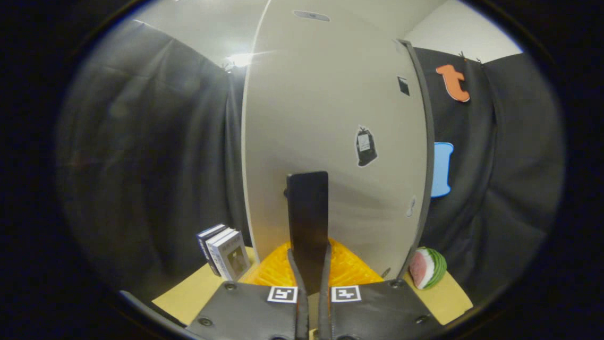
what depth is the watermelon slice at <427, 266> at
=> Maybe 0.431 m.
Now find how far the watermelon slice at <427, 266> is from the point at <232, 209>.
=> approx 1.084 m
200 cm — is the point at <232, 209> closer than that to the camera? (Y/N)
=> Y
